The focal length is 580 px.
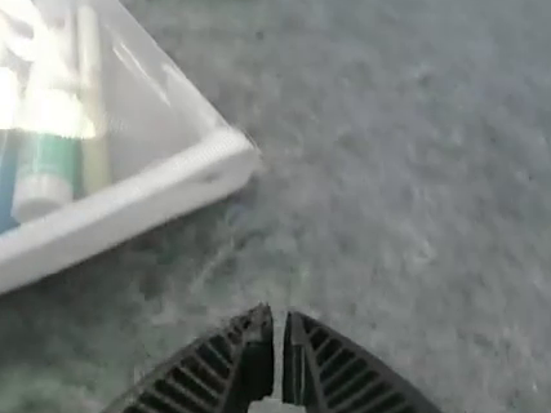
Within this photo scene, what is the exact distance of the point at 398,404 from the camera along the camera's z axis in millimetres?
93

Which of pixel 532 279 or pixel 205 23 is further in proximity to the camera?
pixel 205 23

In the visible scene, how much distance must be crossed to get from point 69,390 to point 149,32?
18.4 cm

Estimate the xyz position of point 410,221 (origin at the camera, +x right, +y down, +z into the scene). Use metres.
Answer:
(0.055, 0.006, 0.232)

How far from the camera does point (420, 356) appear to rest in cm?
19.7

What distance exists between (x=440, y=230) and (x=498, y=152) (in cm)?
6.2

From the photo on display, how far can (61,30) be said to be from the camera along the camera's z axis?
287 millimetres

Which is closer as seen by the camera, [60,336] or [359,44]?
[60,336]

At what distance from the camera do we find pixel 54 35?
11.18 inches

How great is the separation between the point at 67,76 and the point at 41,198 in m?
0.068

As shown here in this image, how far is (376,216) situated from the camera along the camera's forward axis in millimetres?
231

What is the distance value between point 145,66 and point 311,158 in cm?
9.0

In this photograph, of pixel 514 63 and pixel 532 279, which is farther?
pixel 514 63

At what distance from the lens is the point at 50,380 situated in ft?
0.619

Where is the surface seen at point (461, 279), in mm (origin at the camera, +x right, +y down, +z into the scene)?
(70, 28, 216)

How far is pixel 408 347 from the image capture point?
198 mm

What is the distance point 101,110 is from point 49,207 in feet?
0.175

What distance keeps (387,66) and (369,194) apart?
95 millimetres

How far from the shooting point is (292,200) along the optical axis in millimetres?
233

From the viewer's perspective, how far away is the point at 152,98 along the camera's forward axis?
10.38 inches

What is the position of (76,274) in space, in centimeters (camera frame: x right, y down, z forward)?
(-6.9, 2.4, 21.1)
